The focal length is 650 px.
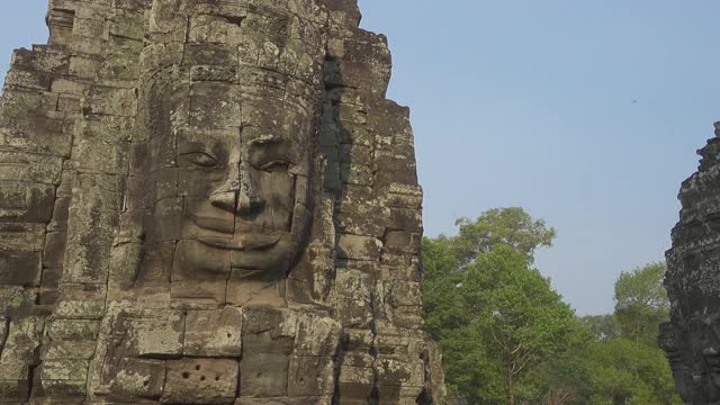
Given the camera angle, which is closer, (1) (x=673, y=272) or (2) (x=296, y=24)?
(2) (x=296, y=24)

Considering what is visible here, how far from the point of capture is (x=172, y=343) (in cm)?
448

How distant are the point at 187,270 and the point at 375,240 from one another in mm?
2494

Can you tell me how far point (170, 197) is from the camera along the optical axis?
4.74m

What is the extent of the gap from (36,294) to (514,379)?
27.3 m

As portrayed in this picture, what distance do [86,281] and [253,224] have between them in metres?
1.49

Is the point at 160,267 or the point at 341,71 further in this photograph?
the point at 341,71

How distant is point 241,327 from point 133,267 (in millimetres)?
971

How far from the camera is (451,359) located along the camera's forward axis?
26.1m

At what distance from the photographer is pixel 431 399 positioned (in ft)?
25.9

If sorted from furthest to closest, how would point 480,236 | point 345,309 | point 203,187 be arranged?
point 480,236 → point 345,309 → point 203,187

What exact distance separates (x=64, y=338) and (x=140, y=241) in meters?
0.91

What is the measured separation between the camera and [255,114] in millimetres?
4914

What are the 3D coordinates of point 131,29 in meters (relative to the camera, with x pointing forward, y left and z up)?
(5.94, 2.11, 1.59)

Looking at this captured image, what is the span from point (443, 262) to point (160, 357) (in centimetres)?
2575

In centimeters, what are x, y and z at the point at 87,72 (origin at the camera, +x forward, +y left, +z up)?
(697, 295, 140)

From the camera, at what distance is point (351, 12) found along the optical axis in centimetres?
816

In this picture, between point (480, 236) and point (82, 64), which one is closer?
point (82, 64)

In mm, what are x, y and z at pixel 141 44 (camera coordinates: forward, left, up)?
(5902, 2000, 1445)

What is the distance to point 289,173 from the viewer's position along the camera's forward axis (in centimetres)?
502

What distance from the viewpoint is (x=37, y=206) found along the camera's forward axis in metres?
5.92

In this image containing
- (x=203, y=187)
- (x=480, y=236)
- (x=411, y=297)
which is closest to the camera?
(x=203, y=187)

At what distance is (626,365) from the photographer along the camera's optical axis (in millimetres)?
32250
